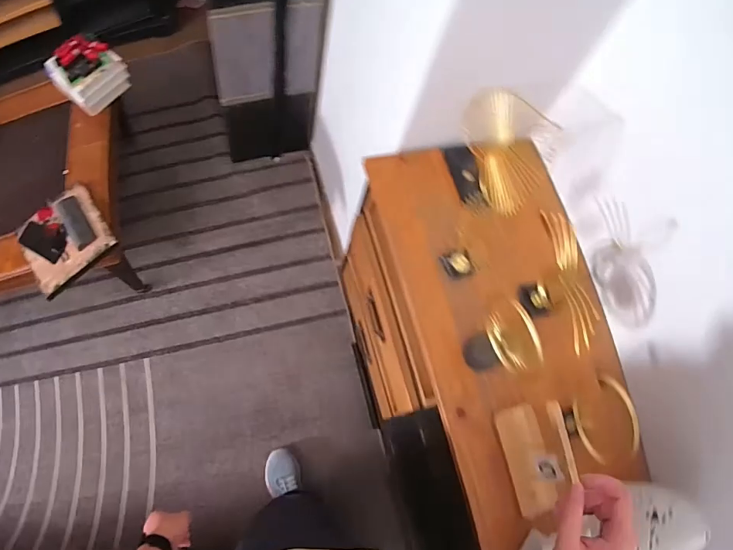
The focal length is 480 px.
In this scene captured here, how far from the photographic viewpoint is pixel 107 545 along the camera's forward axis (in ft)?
4.118

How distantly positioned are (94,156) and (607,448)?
151.3cm

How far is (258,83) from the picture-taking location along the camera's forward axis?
1358mm

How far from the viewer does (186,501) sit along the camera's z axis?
137.7 centimetres

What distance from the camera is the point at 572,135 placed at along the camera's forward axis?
0.889 meters

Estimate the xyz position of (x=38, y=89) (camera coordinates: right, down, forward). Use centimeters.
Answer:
(-112.6, -66.1, 126.8)

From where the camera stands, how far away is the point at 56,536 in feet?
3.967

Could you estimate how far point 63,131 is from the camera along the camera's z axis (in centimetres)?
123.9

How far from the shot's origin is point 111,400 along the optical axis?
143.0cm

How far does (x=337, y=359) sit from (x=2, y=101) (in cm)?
155.3

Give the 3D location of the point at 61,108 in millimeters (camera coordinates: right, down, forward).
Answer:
(-1012, -571, 1283)

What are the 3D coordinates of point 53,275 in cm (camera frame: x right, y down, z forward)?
(-82.8, -0.9, 106.7)

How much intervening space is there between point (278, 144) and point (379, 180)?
36.88 inches

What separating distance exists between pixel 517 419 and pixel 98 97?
4.693 feet

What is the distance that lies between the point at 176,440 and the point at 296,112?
1.210 meters

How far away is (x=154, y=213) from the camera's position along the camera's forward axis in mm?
1621

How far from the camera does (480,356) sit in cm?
80.2
